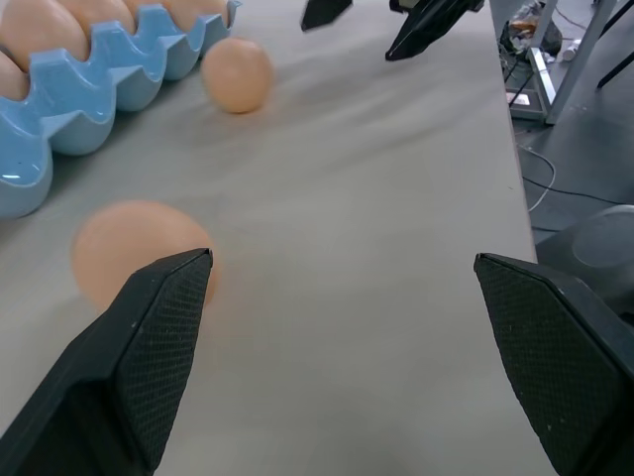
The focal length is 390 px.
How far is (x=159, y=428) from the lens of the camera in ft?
0.223

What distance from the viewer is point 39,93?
0.645ft

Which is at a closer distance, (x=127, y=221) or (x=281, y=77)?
(x=127, y=221)

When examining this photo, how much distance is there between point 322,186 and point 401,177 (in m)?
0.040

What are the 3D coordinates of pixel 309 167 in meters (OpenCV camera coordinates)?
(-0.003, -0.038, 0.204)

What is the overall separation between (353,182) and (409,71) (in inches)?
5.30

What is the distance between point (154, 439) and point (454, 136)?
0.685 feet

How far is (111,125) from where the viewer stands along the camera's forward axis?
0.206 m

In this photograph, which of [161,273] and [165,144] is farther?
[165,144]

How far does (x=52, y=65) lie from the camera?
200 mm

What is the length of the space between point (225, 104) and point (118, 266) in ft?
0.471

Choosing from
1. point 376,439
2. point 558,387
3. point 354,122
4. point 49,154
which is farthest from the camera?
point 354,122

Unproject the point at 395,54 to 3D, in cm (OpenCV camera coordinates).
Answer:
(5.4, -12.5, 26.1)

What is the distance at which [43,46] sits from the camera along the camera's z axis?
21.7cm

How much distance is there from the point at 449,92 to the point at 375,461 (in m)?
0.234

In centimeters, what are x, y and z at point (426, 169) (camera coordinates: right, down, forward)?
(5.7, -3.6, 20.0)

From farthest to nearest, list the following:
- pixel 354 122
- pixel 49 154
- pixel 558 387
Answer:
pixel 354 122 > pixel 49 154 > pixel 558 387

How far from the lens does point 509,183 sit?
19.0 centimetres

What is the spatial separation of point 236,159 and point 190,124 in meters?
0.051

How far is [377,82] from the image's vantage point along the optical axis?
0.268 meters

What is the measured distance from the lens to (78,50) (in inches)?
8.86

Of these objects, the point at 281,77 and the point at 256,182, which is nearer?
the point at 256,182

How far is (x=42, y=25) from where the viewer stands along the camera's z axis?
21.5 cm
